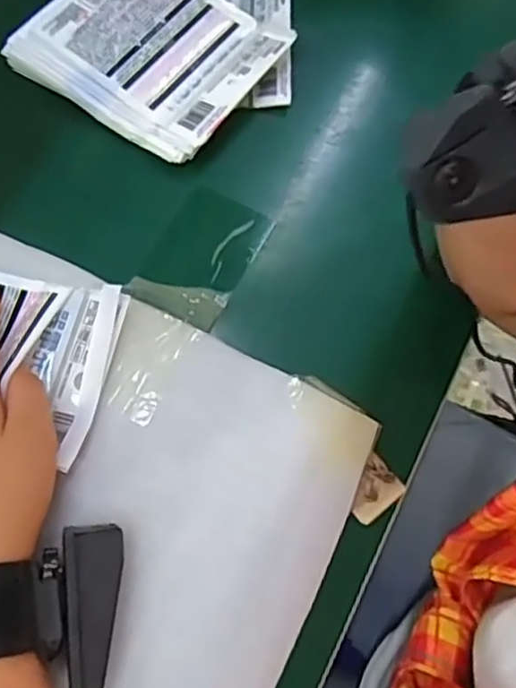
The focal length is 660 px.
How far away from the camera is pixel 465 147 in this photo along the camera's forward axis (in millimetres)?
174

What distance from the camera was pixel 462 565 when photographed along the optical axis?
0.374 m

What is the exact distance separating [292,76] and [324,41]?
0.041 metres

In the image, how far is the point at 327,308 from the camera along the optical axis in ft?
1.358

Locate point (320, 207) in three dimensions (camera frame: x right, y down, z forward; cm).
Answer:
(3.4, -8.4, 41.2)

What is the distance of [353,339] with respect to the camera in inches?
16.37

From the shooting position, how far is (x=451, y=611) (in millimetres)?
368

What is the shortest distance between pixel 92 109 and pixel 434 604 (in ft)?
1.137

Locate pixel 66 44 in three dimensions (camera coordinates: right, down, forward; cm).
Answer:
(-12.4, -19.2, 40.5)

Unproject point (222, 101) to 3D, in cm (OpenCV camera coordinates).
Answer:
(-2.5, -14.8, 40.1)

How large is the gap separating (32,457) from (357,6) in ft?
1.230

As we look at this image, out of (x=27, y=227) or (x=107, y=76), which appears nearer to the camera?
(x=107, y=76)

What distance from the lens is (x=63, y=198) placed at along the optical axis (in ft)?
2.276

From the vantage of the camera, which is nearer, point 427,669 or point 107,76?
point 427,669

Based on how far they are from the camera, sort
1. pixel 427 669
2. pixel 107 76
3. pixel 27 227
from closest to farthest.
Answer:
pixel 427 669 → pixel 107 76 → pixel 27 227

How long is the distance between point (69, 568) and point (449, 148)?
228 mm

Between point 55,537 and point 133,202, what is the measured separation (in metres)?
0.470

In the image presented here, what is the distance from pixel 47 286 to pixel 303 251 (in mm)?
155

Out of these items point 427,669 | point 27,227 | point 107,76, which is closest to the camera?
point 427,669

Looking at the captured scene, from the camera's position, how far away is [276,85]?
0.428 meters

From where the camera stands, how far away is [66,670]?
0.280 m

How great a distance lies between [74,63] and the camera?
40.1 cm
